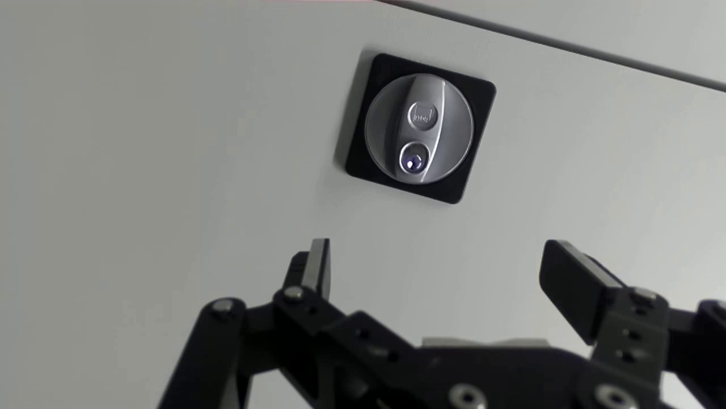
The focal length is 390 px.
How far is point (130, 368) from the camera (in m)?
0.32
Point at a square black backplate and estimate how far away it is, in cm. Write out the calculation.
Location: (392, 67)
Edges: (403, 190), (436, 67)
Apparent size = √((436 − 403)² + (190 − 67)²) = 127 px
Actual size ≈ 8.6 cm
Depth = focal length × actual size / apparent size = 390 × 8.6 / 127 = 26.4 cm
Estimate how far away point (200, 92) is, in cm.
28.1
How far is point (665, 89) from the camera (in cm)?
26.3
